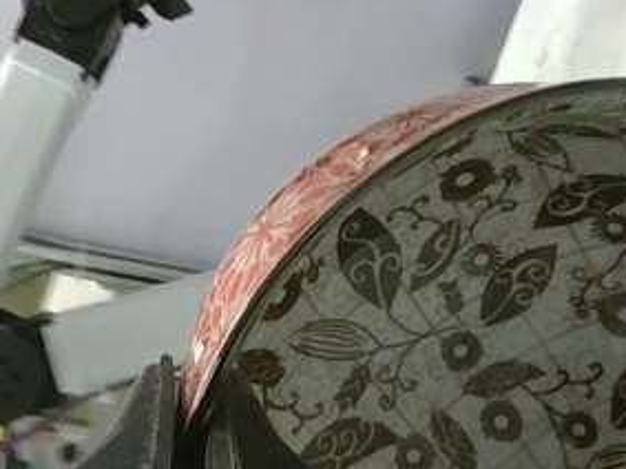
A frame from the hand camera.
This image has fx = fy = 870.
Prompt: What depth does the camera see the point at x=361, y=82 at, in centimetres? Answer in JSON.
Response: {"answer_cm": 88}

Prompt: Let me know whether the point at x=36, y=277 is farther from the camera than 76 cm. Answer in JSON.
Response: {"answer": true}

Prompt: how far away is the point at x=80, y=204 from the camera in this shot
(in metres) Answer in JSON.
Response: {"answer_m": 0.94}

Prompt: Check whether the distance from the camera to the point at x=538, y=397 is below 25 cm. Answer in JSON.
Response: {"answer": true}

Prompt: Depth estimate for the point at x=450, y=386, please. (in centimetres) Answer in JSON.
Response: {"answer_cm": 18}

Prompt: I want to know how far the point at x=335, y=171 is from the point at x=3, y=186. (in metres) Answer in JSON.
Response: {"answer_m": 0.48}

